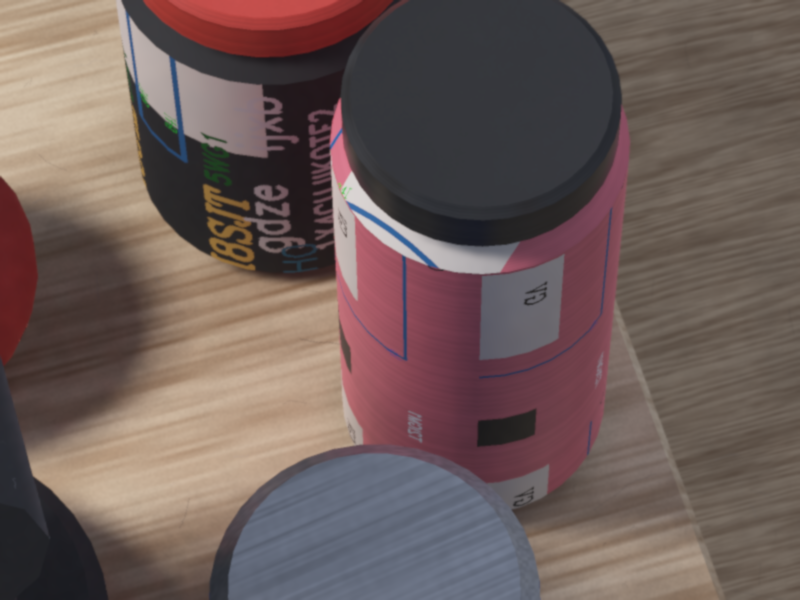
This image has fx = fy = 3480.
Figure out whether the spot at pixel (738, 43) or the jar at pixel (479, 235) is nearer the camera.
Answer: That would be the jar at pixel (479, 235).
Say the depth of the spot at pixel (416, 226).
Answer: Approximately 0.713 m.
I need to know: is the spot at pixel (492, 342) nearer the camera than the spot at pixel (691, 290) is? (yes/no)
Answer: yes
